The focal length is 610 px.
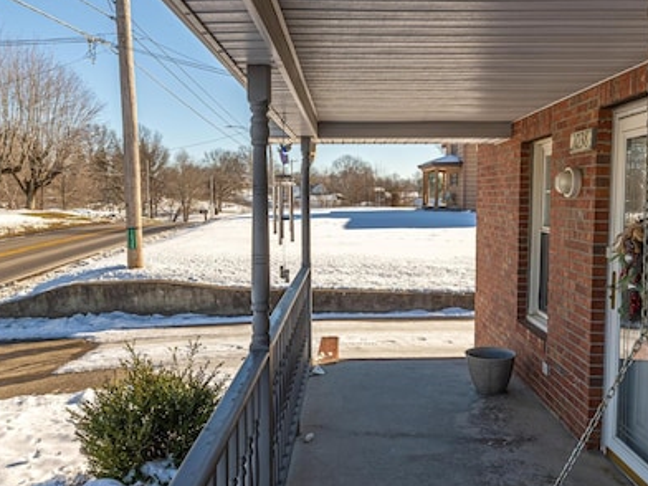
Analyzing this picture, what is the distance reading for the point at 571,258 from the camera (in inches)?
167

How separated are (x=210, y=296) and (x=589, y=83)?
9.23 meters

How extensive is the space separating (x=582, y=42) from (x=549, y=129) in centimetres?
200

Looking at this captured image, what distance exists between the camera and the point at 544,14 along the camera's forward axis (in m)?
2.34

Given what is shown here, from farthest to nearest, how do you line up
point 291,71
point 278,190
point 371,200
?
point 371,200 > point 278,190 > point 291,71

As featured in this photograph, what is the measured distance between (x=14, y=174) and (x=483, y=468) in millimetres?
41717

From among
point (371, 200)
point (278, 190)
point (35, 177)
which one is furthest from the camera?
point (371, 200)

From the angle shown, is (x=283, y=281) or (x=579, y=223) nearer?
(x=579, y=223)

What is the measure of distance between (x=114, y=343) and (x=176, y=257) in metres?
5.98

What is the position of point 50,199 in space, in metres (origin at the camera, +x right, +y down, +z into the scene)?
(-22.67, -3.65, 51.63)

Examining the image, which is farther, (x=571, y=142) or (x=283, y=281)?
(x=283, y=281)

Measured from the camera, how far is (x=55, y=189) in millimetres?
50079

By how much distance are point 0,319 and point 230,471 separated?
11.0m

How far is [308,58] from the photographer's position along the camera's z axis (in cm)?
320

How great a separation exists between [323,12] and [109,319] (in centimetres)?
1044

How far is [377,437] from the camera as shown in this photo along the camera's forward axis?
417 centimetres

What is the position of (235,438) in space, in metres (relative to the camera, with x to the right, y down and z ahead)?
(-0.30, 0.68, 2.13)

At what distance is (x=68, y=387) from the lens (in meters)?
7.57

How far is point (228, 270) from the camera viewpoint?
44.7 feet

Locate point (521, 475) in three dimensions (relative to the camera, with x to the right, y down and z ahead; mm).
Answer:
(1164, 1365, 3558)

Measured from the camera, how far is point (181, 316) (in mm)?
11790

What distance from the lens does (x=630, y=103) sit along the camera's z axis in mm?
3563

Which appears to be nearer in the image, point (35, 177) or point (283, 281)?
point (283, 281)
